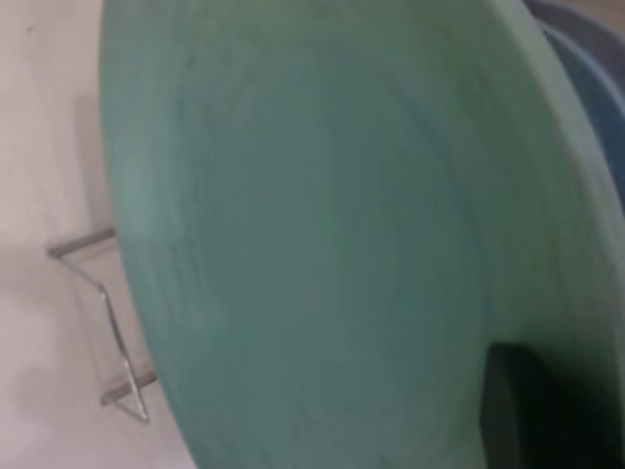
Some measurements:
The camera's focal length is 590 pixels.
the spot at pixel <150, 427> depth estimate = 35.2 centimetres
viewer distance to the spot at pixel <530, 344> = 12.8 centimetres
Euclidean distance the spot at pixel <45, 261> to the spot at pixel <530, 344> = 27.5 centimetres
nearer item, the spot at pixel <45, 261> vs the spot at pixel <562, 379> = The spot at pixel <562, 379>
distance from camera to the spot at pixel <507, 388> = 10.7 centimetres
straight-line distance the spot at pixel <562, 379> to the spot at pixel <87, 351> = 28.4 centimetres
